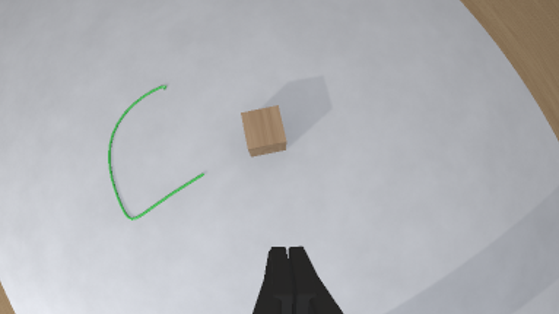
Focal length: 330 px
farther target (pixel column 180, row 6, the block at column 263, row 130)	Pixel column 180, row 6.
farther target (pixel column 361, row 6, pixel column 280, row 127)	Pixel column 361, row 6.
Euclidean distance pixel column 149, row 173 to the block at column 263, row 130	15.6 centimeters.
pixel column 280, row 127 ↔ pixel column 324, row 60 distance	12.8 centimeters.
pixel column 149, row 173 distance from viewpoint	39.3 centimeters.
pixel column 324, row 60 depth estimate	42.3 centimeters.
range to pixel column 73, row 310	35.5 centimeters.
